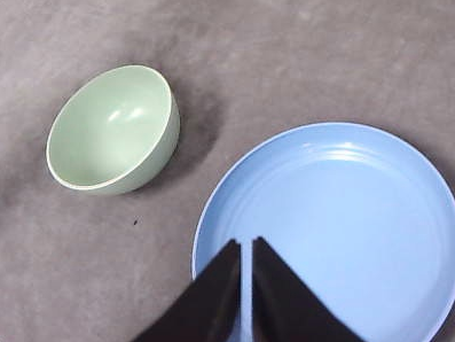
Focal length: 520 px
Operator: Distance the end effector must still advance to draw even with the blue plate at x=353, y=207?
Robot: Approx. 24.9 centimeters.
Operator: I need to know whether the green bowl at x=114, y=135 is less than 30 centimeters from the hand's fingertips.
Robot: No.
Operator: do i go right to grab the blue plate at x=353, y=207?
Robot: Yes.
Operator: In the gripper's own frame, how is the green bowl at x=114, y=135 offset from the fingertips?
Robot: Left by 13.8 centimeters, down by 13.0 centimeters and forward by 40.4 centimeters.
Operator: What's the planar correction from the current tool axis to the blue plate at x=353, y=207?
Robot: Right by 8.5 centimeters and down by 12.8 centimeters.
